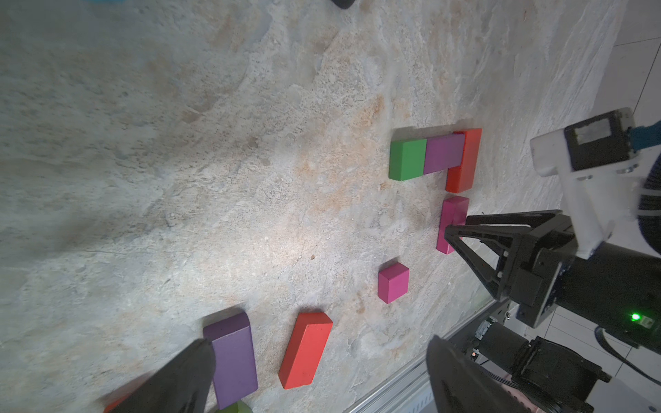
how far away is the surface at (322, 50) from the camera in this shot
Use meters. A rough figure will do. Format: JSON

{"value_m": 0.14}

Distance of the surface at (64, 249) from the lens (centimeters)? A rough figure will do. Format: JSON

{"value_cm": 11}

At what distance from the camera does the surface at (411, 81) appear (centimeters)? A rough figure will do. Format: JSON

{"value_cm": 19}

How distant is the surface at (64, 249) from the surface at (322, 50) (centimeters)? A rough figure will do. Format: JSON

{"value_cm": 17}

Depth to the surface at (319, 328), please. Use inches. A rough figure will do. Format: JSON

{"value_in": 8}

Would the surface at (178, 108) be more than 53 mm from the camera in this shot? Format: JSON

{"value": true}

